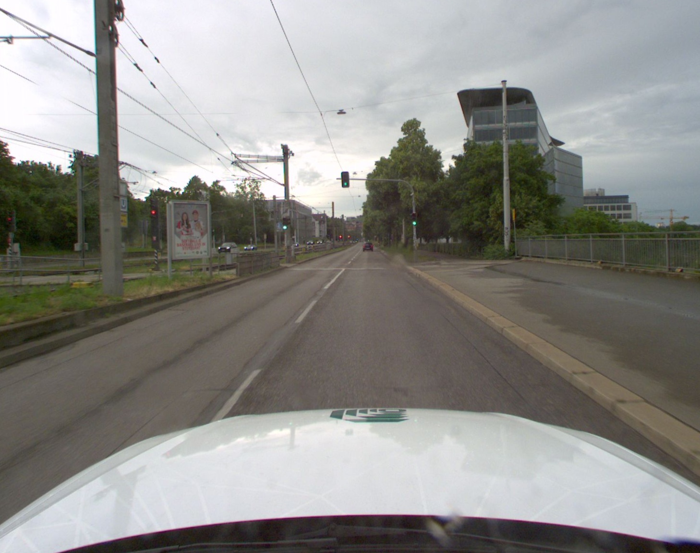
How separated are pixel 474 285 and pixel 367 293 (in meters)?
3.05

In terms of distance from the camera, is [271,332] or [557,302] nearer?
[271,332]

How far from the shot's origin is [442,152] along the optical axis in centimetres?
3767

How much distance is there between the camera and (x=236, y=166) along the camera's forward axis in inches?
1264

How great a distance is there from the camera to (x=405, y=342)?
6839mm

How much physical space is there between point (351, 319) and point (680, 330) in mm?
5160

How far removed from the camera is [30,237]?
147 feet

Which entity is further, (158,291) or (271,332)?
(158,291)

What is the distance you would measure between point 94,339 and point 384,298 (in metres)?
6.38

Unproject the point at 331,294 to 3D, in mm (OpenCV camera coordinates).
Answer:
(-484, 458, 12596)

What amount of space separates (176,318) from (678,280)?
514 inches

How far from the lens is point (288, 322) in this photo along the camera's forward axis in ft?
27.9

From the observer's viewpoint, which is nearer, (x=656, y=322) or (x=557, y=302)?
(x=656, y=322)

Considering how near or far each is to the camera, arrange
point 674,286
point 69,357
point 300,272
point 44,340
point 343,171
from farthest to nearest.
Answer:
point 343,171 → point 300,272 → point 674,286 → point 44,340 → point 69,357

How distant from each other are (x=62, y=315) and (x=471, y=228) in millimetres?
27358

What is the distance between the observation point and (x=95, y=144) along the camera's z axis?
9.95 meters

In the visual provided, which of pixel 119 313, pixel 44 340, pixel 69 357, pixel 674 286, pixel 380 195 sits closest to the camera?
pixel 69 357

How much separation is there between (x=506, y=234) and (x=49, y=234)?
4525 centimetres

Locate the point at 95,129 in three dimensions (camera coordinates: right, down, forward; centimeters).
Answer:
(-540, -309, 979)

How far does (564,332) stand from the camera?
6549 millimetres

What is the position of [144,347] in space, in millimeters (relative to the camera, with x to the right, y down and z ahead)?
(-2943, 978, 6901)

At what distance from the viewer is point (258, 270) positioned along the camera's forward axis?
69.9 ft

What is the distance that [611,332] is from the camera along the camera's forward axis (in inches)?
256
